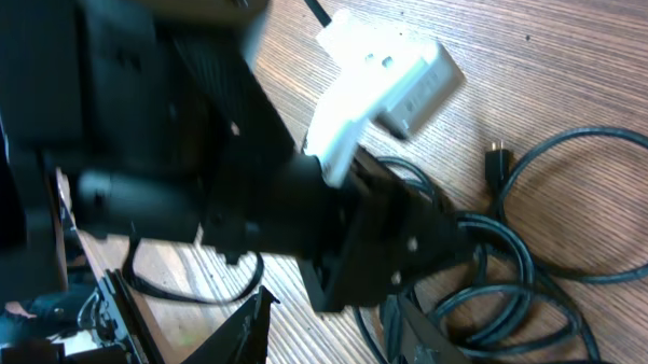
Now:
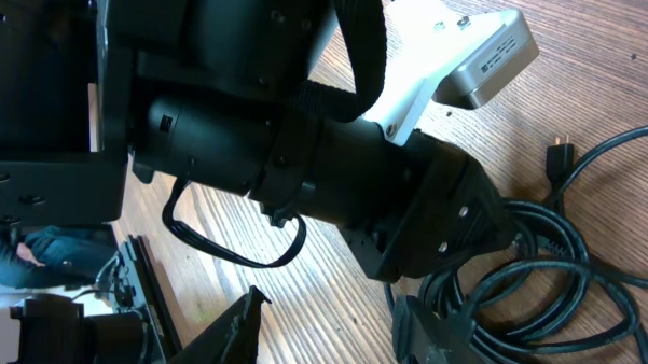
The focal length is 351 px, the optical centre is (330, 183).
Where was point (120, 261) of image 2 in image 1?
[100, 296]
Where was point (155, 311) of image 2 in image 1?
[138, 340]
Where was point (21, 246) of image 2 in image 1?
[8, 302]
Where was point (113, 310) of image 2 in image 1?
[97, 345]
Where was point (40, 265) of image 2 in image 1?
[31, 316]
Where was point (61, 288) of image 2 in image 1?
[55, 336]
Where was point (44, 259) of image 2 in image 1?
[34, 309]
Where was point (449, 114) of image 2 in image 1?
hidden
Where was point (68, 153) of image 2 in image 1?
moved
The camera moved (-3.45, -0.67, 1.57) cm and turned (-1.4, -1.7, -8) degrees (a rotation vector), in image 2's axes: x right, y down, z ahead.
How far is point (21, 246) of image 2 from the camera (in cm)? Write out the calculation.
Same point in image 1: (8, 302)
Lens distortion: small
With the camera's turn undone = (8, 302) rotated by (1.4, 1.7, 8) degrees = (16, 246)
Parallax in x = 16 − 21 = -5 px, too small to triangulate
Estimated depth ≈ 184.6 cm
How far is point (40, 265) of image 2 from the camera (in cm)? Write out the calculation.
Same point in image 1: (31, 316)
Lens distortion: small
With the camera's turn undone = (31, 316) rotated by (1.4, 1.7, 8) degrees = (36, 263)
Parallax in x = 36 − 40 = -4 px, too small to triangulate
Estimated depth ≈ 180.7 cm
